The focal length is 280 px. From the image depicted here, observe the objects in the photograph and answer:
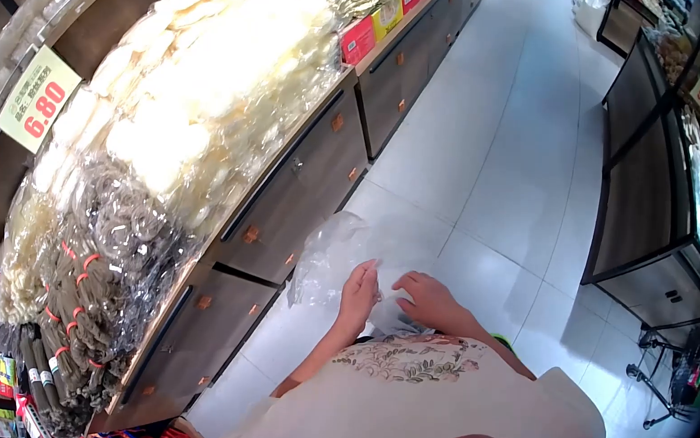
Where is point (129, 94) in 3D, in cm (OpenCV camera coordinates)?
(-64.9, -36.5, 56.7)

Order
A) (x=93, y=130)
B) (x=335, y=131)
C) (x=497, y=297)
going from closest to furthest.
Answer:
(x=93, y=130)
(x=335, y=131)
(x=497, y=297)

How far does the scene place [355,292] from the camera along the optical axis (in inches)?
16.62

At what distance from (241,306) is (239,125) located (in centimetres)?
75.4

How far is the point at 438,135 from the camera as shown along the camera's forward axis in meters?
1.52

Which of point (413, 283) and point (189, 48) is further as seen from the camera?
point (189, 48)

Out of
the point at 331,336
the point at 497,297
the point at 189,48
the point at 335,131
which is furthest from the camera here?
the point at 497,297

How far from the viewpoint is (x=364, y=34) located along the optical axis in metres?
0.87

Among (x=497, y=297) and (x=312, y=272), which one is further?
(x=497, y=297)

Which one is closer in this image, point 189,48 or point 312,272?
point 312,272

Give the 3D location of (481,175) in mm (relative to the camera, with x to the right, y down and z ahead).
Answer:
(751, -233, 1440)

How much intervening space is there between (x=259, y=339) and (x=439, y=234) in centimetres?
105.2

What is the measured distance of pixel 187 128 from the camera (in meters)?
0.64

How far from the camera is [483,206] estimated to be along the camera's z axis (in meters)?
1.39

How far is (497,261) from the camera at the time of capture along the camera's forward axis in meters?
1.28

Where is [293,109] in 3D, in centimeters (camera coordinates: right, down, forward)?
(-16.5, -32.8, 77.3)

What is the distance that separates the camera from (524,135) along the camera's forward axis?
1.51m

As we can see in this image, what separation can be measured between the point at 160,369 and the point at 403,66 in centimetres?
167.5

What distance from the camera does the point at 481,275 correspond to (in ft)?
4.17

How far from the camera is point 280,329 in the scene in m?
1.22

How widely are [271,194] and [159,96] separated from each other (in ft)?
1.59

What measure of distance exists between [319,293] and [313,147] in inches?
21.58

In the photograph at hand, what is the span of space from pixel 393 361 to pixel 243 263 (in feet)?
2.52
